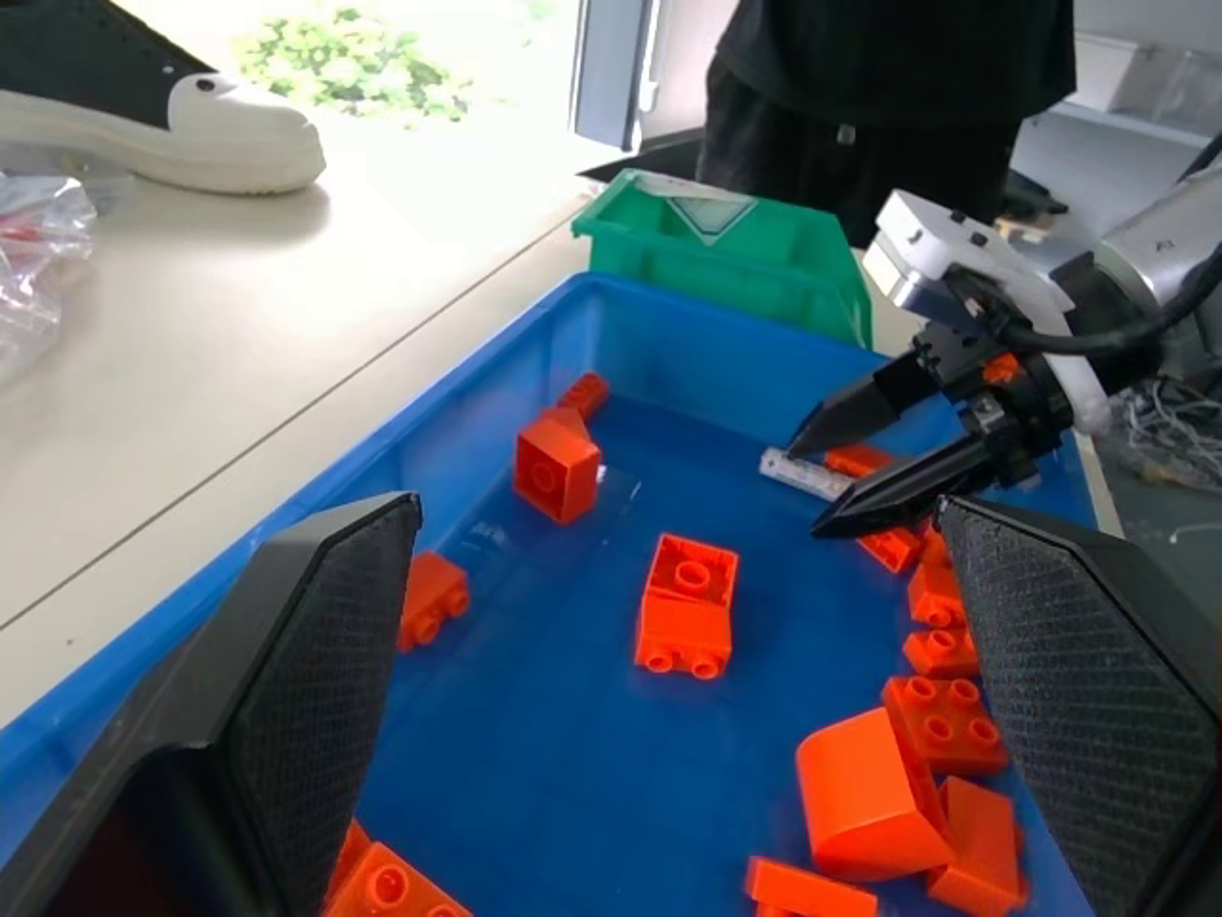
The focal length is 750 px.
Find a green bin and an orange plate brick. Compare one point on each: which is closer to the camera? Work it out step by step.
Green bin: pixel (766, 266), depth ≈ 37.0 cm
Orange plate brick: pixel (875, 826), depth ≈ 18.6 cm
Depths: 18.6 < 37.0
Closer to the camera: orange plate brick
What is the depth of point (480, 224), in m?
0.56
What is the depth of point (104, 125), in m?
0.49
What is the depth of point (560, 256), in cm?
53.3
